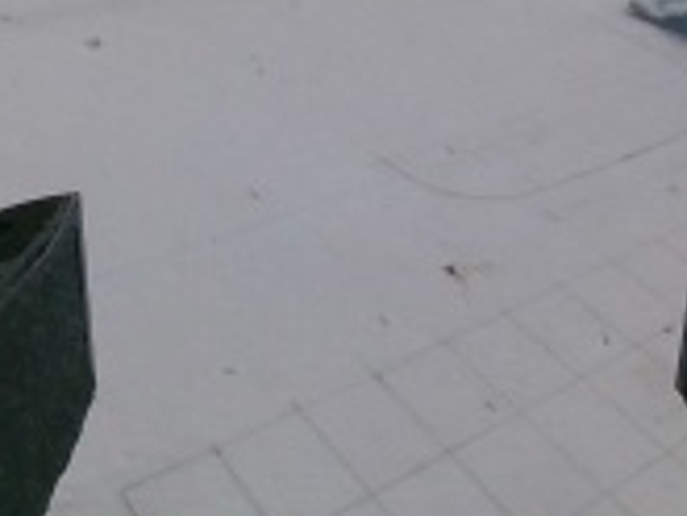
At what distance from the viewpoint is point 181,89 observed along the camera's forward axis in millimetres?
284

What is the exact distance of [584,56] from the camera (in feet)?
1.112

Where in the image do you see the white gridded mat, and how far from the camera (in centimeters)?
[251, 131], 26.9 centimeters

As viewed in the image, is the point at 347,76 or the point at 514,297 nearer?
the point at 514,297

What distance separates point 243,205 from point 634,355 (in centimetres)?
10.4

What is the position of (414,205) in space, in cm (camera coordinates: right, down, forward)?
(1.9, -1.4, 24.9)

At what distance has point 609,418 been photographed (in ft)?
0.638

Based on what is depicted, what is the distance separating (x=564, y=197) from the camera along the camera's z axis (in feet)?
0.853

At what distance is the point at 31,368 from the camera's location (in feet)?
0.271

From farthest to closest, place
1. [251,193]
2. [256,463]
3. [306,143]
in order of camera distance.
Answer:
[306,143], [251,193], [256,463]

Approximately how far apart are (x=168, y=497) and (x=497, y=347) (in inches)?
3.24

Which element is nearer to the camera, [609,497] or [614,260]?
[609,497]

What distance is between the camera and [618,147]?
0.287 metres

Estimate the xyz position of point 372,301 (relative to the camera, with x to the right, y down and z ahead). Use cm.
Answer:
(0.7, 1.0, 21.5)

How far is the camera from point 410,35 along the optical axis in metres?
0.336

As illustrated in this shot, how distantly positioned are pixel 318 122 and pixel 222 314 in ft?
0.306

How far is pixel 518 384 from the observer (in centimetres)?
19.9

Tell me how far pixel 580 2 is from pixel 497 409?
245mm
